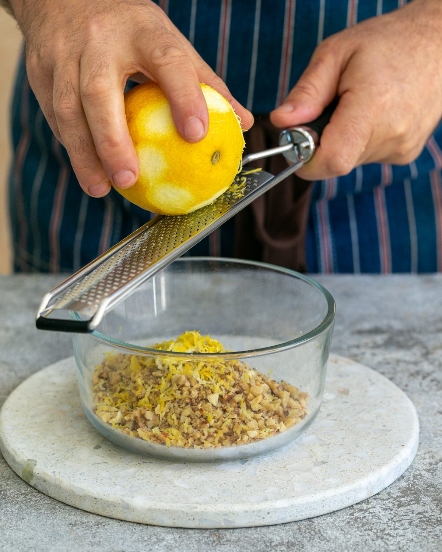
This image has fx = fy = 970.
Is the width of the lemon at pixel column 179, row 158 above 39 mm? Format: JSON
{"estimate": true}

Estimate the distance from the camera to the lemon at pixel column 179, row 158. Give it in millimeters. Format: JSON
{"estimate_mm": 538}

